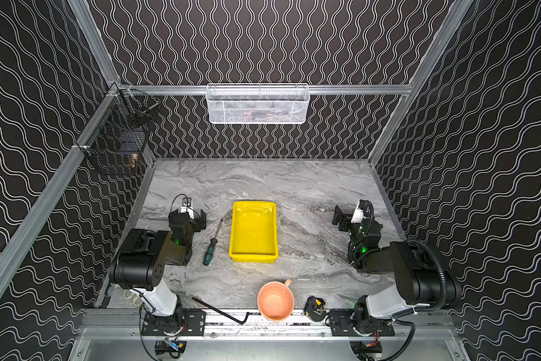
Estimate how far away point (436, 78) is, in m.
0.847
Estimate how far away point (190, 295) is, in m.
0.817
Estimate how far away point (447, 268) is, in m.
0.478
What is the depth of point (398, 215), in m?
1.061
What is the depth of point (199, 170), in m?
1.186
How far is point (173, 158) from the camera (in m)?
1.273
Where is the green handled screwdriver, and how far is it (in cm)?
(209, 254), 88.4 cm
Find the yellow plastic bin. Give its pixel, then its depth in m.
(254, 225), 0.990 m
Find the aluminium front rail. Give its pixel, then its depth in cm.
(428, 325), 76.8 cm
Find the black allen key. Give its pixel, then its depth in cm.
(241, 322), 76.2 cm
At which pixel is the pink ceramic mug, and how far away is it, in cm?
(276, 299), 80.0 cm
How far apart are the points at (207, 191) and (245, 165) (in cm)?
24.2
